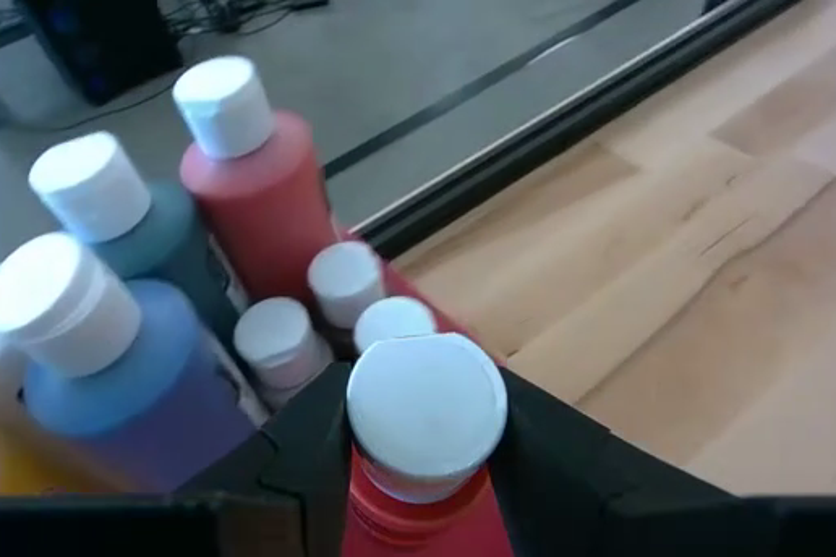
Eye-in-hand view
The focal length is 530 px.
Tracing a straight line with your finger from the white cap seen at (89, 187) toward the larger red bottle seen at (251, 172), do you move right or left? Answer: right
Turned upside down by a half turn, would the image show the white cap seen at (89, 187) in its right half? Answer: yes
